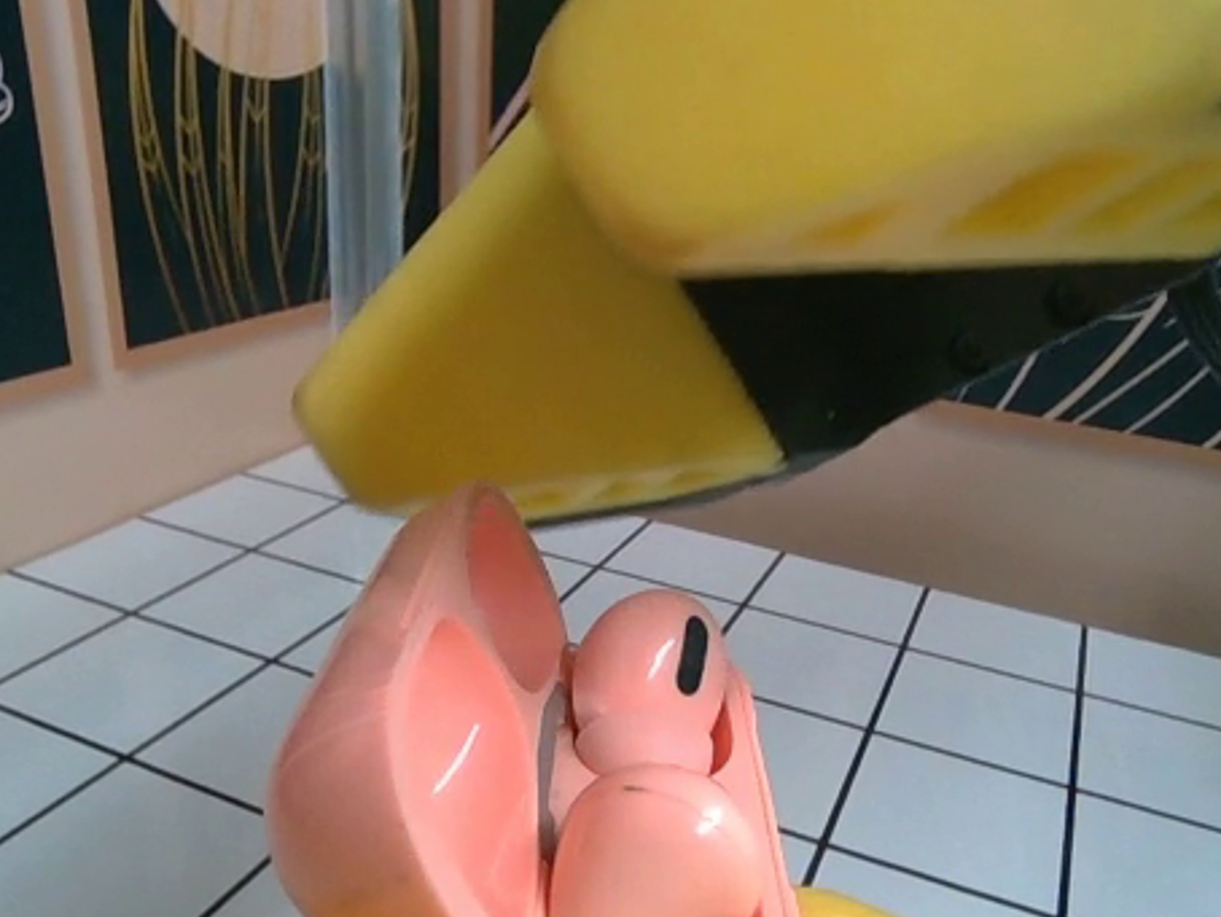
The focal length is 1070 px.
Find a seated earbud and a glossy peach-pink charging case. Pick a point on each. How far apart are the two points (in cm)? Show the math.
Seated earbud: at (652, 668), depth ≈ 9.7 cm
Glossy peach-pink charging case: at (428, 727), depth ≈ 7.2 cm
Offset across the image ≈ 1.6 cm
Depth offset = 9.7 - 7.2 = 2.5 cm
Distance = √(offset across the image² + depth offset²) = √(1.6² + 2.5²) = 3.0 cm
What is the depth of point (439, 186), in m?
0.824
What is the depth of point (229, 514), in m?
0.732
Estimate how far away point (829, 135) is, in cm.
5.9
